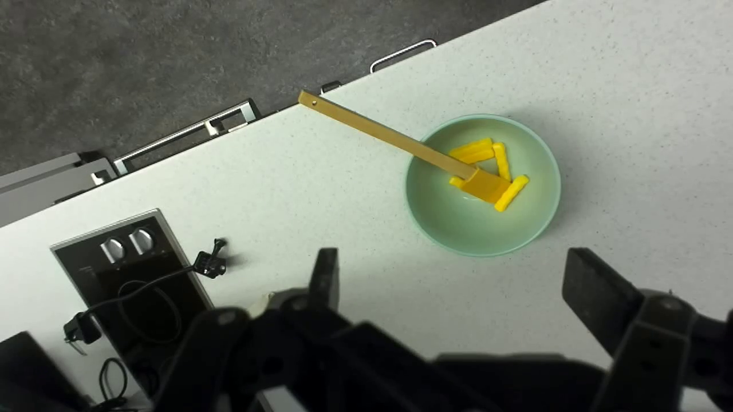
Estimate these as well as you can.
> Which is nearer in depth, the wooden handle at (377, 131) or the spot at (160, 345)? Reply in plain English.
The closer one is the wooden handle at (377, 131).
> If you stretched a string from the spot at (235, 63) straight to the spot at (160, 345), how long would it be (centimetres)? No need to be exact. Reply in plain English.
The distance is about 96 cm.
> Depth check: is the spot at (269, 237) in front of the spot at (235, 63) from the camera's point of view?
yes
> which of the spot at (279, 51) and the spot at (421, 106) does the camera see from farther away
Reply in plain English.
The spot at (279, 51), I'd say.
